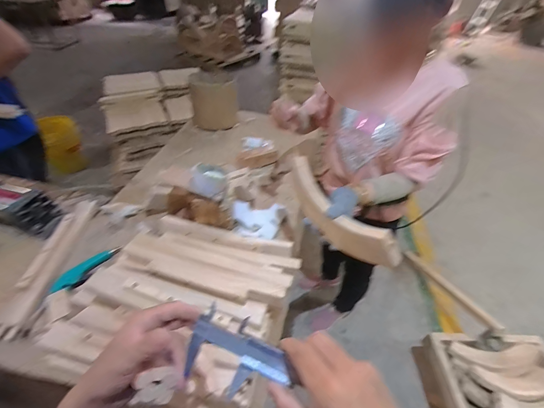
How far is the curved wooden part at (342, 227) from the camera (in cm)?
57.3
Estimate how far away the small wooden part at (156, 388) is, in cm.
27.2
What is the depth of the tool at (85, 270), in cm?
70.3
